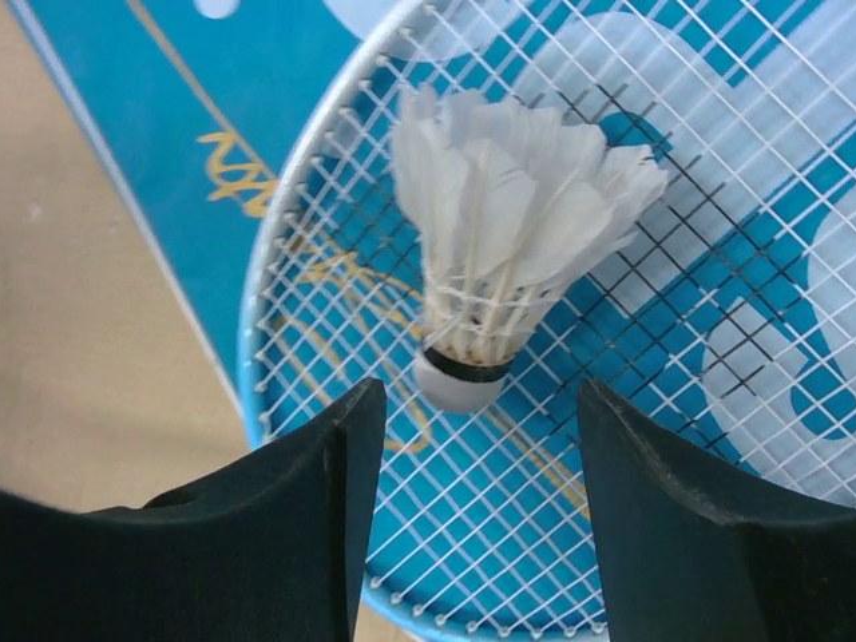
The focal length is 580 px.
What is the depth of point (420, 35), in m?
0.17
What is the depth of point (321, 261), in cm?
19.2
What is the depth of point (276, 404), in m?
0.20
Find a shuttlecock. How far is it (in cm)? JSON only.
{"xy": [524, 199], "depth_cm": 12.1}
